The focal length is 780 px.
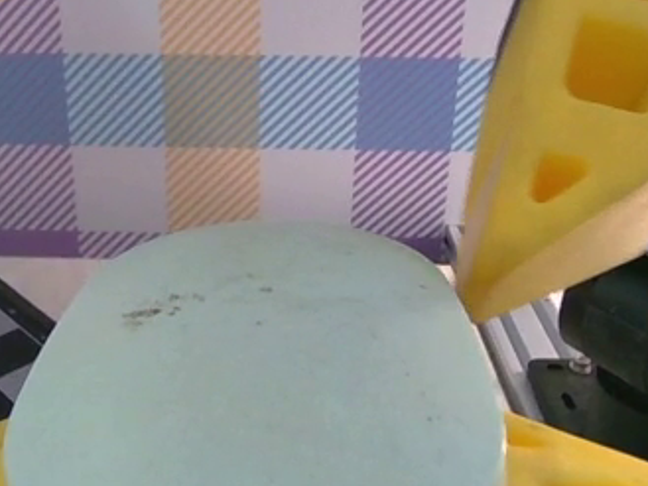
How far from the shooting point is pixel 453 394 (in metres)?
0.065

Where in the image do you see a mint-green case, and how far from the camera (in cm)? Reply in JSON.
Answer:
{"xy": [255, 441], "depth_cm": 5.9}

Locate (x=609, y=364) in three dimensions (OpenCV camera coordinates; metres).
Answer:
(0.144, 0.061, 0.413)

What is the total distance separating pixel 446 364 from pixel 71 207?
705 millimetres

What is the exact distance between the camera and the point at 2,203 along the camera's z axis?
0.719 meters

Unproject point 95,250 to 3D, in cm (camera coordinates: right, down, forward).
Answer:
(-22.4, 0.8, 74.7)

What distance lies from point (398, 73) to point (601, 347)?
34.6 cm

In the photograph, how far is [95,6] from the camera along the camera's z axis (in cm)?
63.8

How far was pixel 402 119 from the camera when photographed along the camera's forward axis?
0.702m

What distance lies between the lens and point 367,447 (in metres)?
0.059

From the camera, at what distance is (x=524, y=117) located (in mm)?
83

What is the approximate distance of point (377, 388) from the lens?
65 millimetres

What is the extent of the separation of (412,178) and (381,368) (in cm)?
67.0

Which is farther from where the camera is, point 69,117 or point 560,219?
point 69,117

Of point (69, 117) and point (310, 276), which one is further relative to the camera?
point (69, 117)

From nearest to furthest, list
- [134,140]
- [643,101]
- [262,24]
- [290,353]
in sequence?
1. [290,353]
2. [643,101]
3. [262,24]
4. [134,140]

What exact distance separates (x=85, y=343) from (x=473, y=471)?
34 millimetres

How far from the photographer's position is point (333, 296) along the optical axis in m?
0.076
